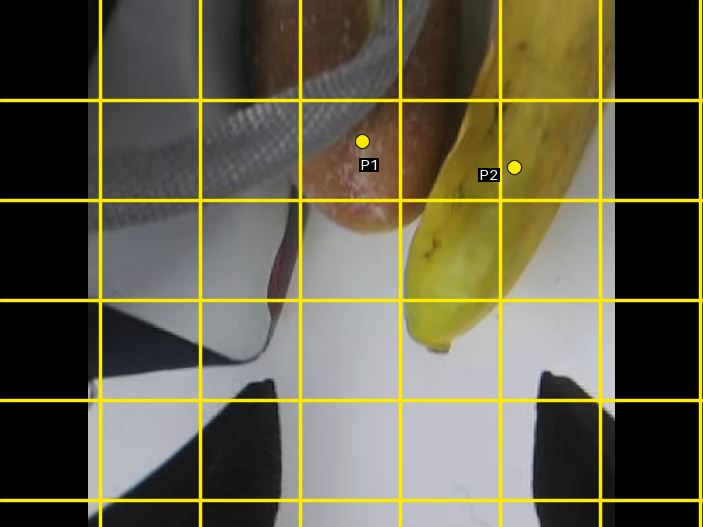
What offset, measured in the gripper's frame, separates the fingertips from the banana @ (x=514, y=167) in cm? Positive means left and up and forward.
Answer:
[-3.3, 2.7, 8.4]
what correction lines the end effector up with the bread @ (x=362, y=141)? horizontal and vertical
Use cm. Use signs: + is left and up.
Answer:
[1.1, 3.2]
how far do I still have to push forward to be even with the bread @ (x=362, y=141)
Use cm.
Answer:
9.8
